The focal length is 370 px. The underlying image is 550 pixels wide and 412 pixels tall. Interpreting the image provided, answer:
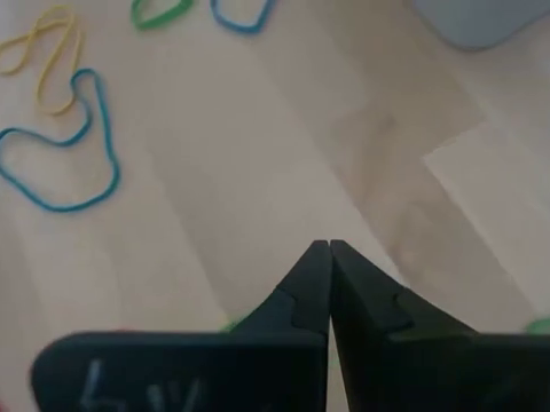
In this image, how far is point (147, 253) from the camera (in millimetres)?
221

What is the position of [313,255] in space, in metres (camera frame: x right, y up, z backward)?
(0.010, -0.013, -0.095)

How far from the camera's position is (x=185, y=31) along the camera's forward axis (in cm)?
26.5

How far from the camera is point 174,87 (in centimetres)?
25.2

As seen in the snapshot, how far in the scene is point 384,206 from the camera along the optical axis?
0.209 m

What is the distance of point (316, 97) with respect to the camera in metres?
0.235

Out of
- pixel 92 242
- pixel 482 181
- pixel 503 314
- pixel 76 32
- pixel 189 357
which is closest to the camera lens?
pixel 189 357

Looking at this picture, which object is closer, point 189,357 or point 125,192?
point 189,357

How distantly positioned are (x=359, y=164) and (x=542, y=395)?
190mm

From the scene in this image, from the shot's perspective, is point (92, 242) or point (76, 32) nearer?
point (92, 242)

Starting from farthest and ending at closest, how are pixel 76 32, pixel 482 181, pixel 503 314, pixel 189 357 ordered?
pixel 76 32 > pixel 482 181 > pixel 503 314 > pixel 189 357

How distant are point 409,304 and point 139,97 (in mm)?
238

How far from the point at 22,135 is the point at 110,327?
14.9cm

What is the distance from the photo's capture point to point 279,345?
3.4 centimetres

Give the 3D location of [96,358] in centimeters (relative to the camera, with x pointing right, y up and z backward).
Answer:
(-1.6, -1.4, -3.4)

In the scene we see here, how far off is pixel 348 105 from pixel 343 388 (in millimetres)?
161

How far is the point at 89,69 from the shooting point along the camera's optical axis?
0.266 metres

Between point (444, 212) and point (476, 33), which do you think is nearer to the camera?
point (444, 212)

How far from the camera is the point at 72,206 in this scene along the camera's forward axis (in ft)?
0.774

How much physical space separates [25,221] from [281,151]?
167 millimetres

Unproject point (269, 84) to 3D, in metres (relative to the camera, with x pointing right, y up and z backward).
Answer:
(-0.003, 0.080, -0.242)

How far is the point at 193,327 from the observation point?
205mm

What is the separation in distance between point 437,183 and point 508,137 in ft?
0.166
